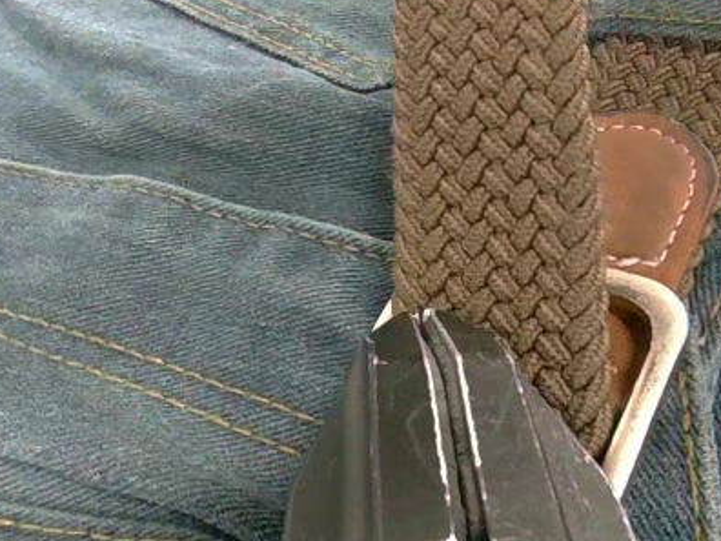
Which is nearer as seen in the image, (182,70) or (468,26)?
(468,26)

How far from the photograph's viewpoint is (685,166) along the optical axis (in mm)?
109

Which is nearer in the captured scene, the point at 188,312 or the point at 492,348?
the point at 492,348

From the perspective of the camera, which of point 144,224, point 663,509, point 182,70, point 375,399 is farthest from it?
point 182,70

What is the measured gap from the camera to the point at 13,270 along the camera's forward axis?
12.2cm

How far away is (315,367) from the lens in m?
0.102

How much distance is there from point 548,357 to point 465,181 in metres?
0.026

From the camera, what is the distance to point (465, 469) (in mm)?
64

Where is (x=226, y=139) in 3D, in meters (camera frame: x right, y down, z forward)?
(-0.025, -0.024, 0.133)

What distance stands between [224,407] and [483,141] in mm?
51

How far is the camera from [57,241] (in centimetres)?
12.4

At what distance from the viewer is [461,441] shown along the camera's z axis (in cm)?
6.6

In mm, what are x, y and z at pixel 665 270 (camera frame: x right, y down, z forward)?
(43, 0, 101)

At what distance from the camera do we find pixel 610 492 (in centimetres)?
6.5

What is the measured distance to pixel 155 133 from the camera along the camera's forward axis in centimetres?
13.8

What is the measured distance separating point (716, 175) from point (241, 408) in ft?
0.263

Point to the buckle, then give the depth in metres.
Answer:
(654, 374), 0.087 metres

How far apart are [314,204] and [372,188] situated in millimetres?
10
